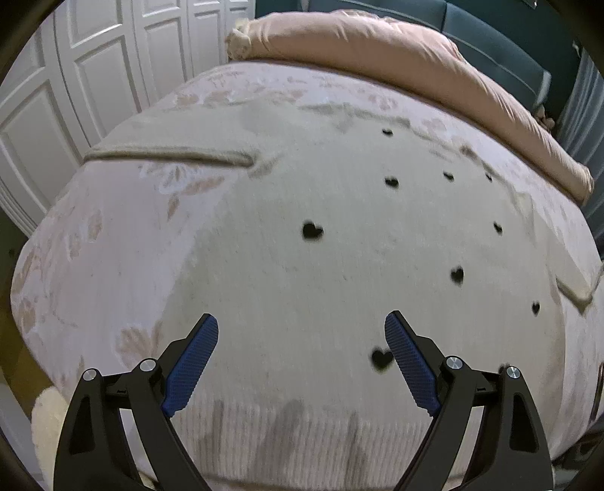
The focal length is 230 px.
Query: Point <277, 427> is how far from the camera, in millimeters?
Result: Approx. 131 millimeters.
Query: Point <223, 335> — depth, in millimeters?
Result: Approx. 162 millimeters.
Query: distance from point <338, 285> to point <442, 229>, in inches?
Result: Approx. 6.2 inches.
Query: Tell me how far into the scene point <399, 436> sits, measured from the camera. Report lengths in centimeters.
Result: Approx. 13.0 centimeters.
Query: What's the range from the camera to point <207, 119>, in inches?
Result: Approx. 12.2 inches.
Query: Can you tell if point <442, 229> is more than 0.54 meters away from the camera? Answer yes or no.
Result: No.
